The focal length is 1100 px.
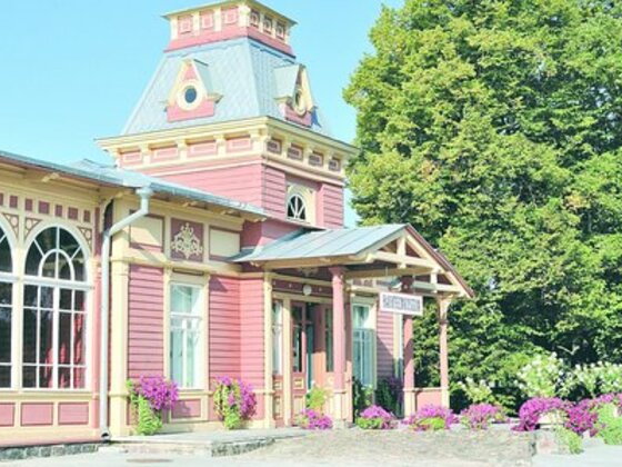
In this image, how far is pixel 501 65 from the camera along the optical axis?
101 ft

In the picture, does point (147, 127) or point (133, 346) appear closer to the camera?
point (133, 346)

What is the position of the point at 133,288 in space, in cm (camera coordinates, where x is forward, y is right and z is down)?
(1849, -300, 93)

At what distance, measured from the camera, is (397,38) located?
32.1 m

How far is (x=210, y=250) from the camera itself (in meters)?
20.5

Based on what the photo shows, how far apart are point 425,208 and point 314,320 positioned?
820 centimetres

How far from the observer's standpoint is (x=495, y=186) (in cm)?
3063

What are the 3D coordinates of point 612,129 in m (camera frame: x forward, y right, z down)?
(32.43, 8.80, -3.03)

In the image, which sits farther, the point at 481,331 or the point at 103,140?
the point at 481,331

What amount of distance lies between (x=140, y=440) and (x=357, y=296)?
8270 mm

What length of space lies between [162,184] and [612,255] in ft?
48.0

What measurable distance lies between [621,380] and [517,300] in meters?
5.32

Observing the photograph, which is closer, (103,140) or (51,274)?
(51,274)

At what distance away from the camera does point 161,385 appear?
60.8ft

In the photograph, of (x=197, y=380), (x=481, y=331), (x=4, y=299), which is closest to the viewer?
(x=4, y=299)

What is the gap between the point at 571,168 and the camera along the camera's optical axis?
3190 centimetres

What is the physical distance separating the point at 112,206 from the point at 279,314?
478cm

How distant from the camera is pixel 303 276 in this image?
22.3 meters

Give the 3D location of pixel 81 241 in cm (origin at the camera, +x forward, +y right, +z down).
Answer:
(1779, -374, 14)

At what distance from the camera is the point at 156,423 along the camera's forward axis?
18318 mm

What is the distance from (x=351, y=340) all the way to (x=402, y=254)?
2.56m

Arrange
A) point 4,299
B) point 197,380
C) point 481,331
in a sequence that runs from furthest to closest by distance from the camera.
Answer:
point 481,331 > point 197,380 > point 4,299

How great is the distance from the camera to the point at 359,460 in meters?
16.0
